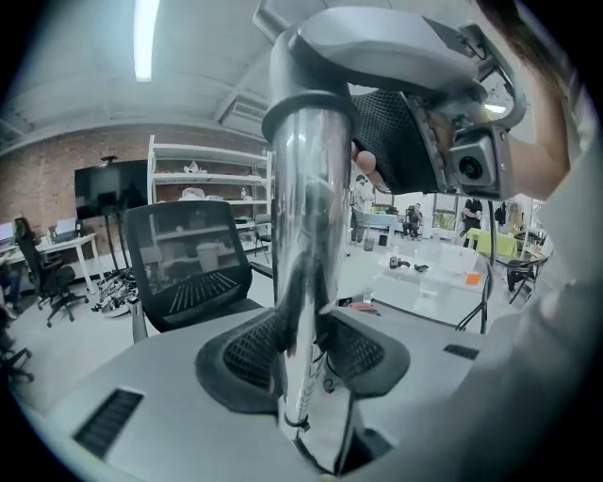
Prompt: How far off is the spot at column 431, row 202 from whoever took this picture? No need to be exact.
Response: Its depth is about 405 centimeters.

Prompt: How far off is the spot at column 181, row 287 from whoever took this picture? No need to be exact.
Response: Its depth is about 46 centimeters.

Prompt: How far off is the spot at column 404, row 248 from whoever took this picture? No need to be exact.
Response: Its depth is about 355 centimeters.

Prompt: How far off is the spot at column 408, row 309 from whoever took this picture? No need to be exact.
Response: Its depth is about 115 centimeters.

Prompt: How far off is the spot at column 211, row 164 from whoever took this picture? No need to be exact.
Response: Its depth is about 238 centimeters.

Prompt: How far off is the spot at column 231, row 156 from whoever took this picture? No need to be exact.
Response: Its depth is about 227 centimeters.

